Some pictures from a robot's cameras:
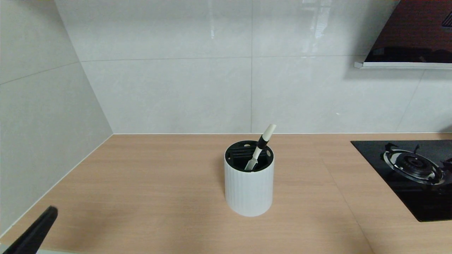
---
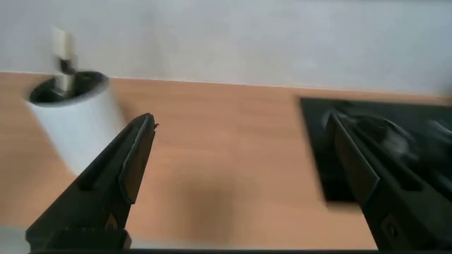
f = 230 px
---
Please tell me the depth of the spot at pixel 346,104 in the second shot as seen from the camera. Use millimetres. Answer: Somewhere near 703 mm.
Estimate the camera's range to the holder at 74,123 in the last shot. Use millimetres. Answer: The depth is 427 mm.
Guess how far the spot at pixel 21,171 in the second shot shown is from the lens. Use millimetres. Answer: About 516 mm.
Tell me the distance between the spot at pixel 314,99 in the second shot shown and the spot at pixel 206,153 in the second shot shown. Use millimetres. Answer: 404 mm
